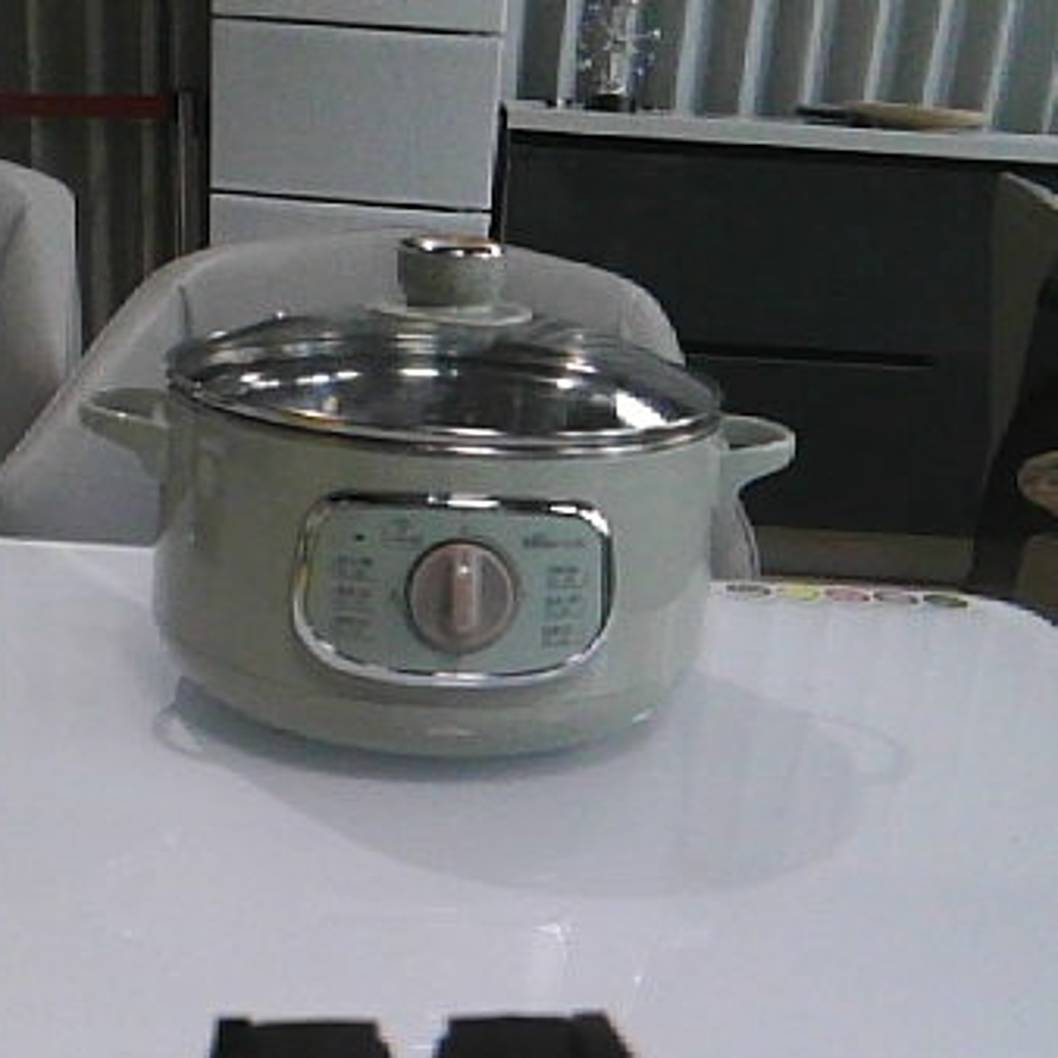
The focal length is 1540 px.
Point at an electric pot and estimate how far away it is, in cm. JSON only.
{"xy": [446, 499], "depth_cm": 56.2}
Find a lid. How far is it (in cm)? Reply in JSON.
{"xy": [452, 345], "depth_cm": 63.9}
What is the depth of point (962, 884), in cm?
56.7
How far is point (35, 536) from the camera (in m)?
0.95
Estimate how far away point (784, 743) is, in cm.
68.3
